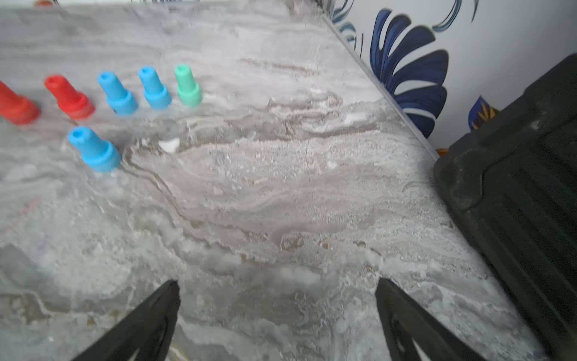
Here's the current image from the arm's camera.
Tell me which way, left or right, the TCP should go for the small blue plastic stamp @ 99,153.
left
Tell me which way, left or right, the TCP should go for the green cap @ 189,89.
left
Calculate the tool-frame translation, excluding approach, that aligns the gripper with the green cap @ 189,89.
107 mm to the left; 67 mm up
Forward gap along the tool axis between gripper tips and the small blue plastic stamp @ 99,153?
109 mm
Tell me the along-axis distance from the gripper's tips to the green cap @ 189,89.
189 mm
